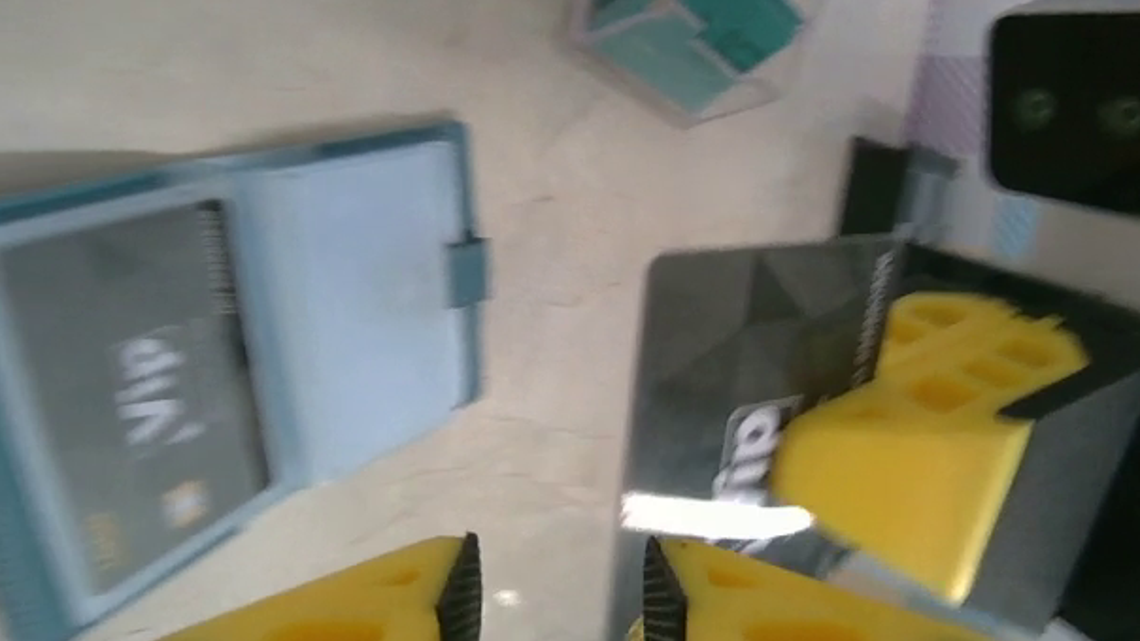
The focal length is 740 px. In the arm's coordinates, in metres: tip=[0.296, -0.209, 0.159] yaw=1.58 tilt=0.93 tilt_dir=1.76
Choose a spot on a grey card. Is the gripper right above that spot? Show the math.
Grey card: pixel (134, 351)
Where the gripper would land: (115, 355)
Gap right in the picture ≈ 0.004 m
Gap up in the picture ≈ -0.001 m
Picture right, in the arm's axes = (cos(yaw), sin(yaw)) = (cos(1.58), sin(1.58)) = (-0.009, 1.000)
Picture up, in the arm's axes = (-sin(yaw), cos(yaw)) = (-1.000, -0.009)
Move = gap right × picture right + gap up × picture up = 0.004 × (-0.009, 1.000) + (-0.001) × (-1.000, -0.009) = (0.001, 0.004) m
New position = tip + move = (0.296, -0.209) + (0.001, 0.004) = (0.297, -0.205) m
Length of the move = √(0.001² + 0.004²) = 0.004 m
Lined up (within 0.02 m)? 0.004 < 0.02, so yes
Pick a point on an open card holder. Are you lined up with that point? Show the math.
Open card holder: pixel (370, 295)
Where the gripper would land: (115, 355)
Gap right in the picture ≈ 0.072 m
Gap up in the picture ≈ -0.005 m (as if seen from straight overhead; perspective puts the point's pixel above the landing spot)
Picture right, in the arm's axes = (cos(yaw), sin(yaw)) = (cos(1.58), sin(1.58)) = (-0.009, 1.000)
Picture up, in the arm's axes = (-sin(yaw), cos(yaw)) = (-1.000, -0.009)
Move = gap right × picture right + gap up × picture up = 0.072 × (-0.009, 1.000) + (-0.005) × (-1.000, -0.009) = (0.004, 0.072) m
New position = tip + move = (0.296, -0.209) + (0.004, 0.072) = (0.300, -0.137) m
Length of the move = √(0.004² + 0.072²) = 0.072 m
Lined up (within 0.02 m)? 0.072 ≥ 0.02, so no
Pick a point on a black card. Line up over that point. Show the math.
Black card: pixel (757, 332)
Where the gripper would land: (115, 355)
Gap right in the picture ≈ 0.043 m
Gap up in the picture ≈ 0.021 m
Picture right, in the arm's axes = (cos(yaw), sin(yaw)) = (cos(1.58), sin(1.58)) = (-0.009, 1.000)
Picture up, in the arm's axes = (-sin(yaw), cos(yaw)) = (-1.000, -0.009)
Move = gap right × picture right + gap up × picture up = 0.043 × (-0.009, 1.000) + 0.021 × (-1.000, -0.009) = (-0.021, 0.043) m
New position = tip + move = (0.296, -0.209) + (-0.021, 0.043) = (0.275, -0.166) m
Length of the move = √((-0.021)² + 0.043²) = 0.048 m
Lined up to begin with (within 0.02 m)? 0.048 ≥ 0.02, so no
